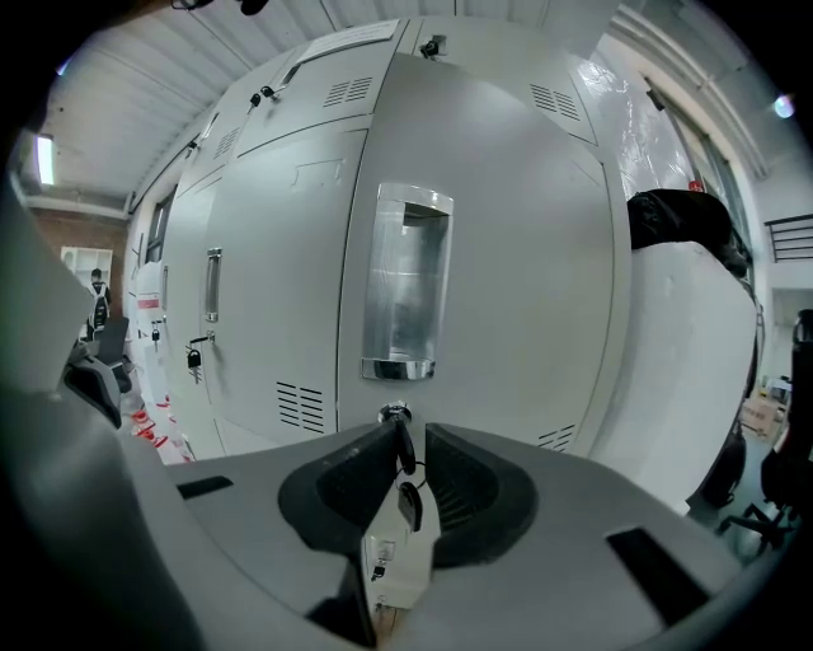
Determine the physical width of the recessed metal handle. Measure in millimeters. Digits only.
=> 77
Estimate depth: the recessed metal handle. Measure in millimeters. Digits only.
=> 181
